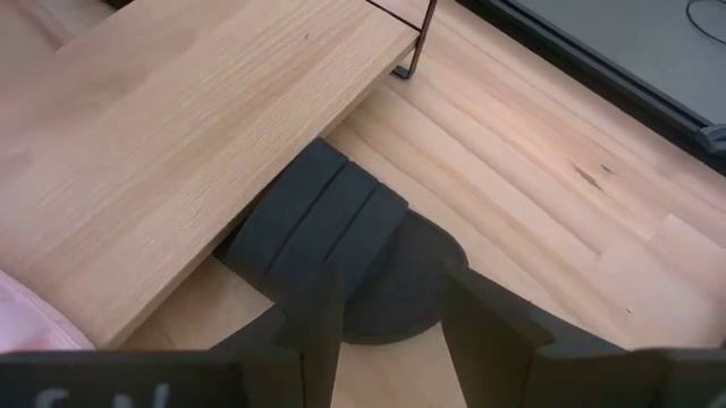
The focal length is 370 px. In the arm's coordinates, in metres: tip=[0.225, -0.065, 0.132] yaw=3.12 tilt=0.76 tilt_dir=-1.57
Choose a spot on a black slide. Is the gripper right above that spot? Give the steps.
Black slide: at (329, 220)
Going straight down, the gripper lands at: (382, 317)
Error right in the image ≈ -0.030 m
Error up in the image ≈ 0.049 m
Image right, in the arm's axes = (cos(yaw), sin(yaw)) = (cos(3.12), sin(3.12)) = (-1.000, 0.022)
Image up, in the arm's axes = (-sin(yaw), cos(yaw)) = (-0.022, -1.000)
Move = error right × image right + error up × image up = -0.030 × (-1.000, 0.022) + 0.049 × (-0.022, -1.000) = (0.029, -0.050) m
New position = tip + move = (0.225, -0.065) + (0.029, -0.050) = (0.254, -0.115) m
Length of the move = √(0.029² + (-0.050)²) = 0.058 m
Lined up (within 0.02 m)? 0.058 ≥ 0.02, so no
